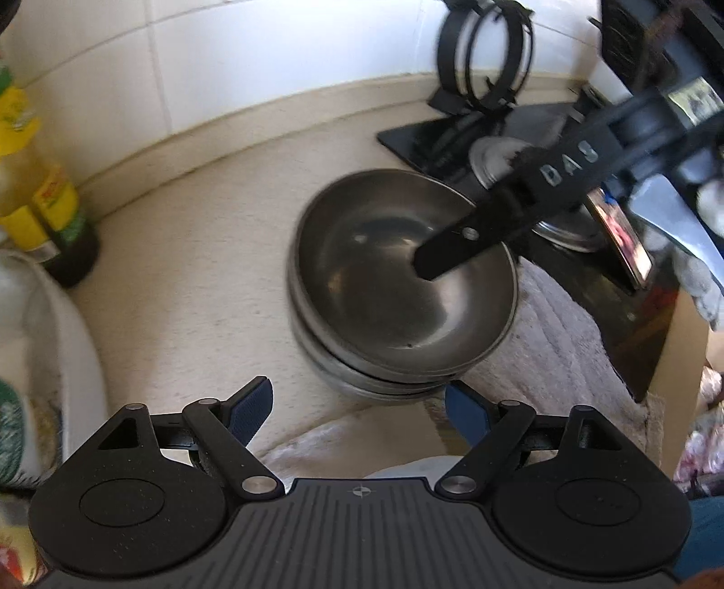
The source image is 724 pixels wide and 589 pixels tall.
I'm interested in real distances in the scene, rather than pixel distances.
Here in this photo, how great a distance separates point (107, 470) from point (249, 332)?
17.2 centimetres

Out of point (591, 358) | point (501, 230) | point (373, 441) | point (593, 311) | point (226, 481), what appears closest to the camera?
point (226, 481)

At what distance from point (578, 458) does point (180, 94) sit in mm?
357

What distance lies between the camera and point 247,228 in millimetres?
271

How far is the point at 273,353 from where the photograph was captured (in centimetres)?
21.7

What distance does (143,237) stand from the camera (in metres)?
0.255

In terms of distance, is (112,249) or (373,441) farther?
(112,249)

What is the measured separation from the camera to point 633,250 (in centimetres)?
29.9

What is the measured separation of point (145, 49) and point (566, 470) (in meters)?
0.350

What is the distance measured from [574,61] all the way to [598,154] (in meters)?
0.890

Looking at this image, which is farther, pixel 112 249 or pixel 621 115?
pixel 112 249

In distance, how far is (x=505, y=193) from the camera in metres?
0.116

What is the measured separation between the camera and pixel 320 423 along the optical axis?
0.645 ft

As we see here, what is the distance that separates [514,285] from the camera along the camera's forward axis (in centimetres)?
16.8

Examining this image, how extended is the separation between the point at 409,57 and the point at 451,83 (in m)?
0.067

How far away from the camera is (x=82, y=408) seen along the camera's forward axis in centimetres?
13.3

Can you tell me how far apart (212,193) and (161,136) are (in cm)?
8.1

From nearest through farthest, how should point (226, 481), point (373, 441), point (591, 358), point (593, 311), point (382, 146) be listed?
point (226, 481) → point (373, 441) → point (591, 358) → point (593, 311) → point (382, 146)

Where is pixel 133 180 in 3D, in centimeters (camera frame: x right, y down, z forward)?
(-21.4, -11.5, 25.5)

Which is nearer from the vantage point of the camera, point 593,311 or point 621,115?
point 621,115

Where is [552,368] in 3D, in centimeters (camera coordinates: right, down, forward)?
(14.1, 4.7, 22.2)

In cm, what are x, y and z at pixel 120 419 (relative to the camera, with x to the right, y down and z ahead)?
(-7.0, 3.3, 7.7)

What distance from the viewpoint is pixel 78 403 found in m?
0.131
